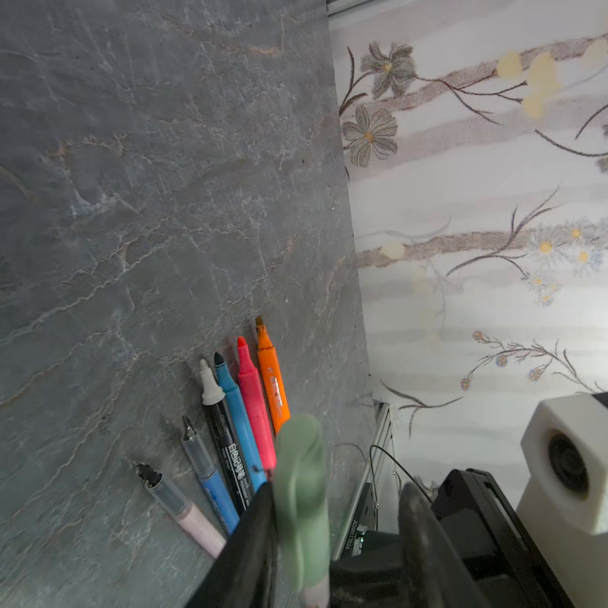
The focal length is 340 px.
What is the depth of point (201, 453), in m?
0.207
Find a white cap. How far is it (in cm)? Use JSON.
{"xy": [213, 395], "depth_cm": 21.8}
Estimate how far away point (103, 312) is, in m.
0.164
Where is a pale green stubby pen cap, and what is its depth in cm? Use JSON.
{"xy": [297, 501], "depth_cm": 8.2}
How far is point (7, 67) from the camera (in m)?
0.133
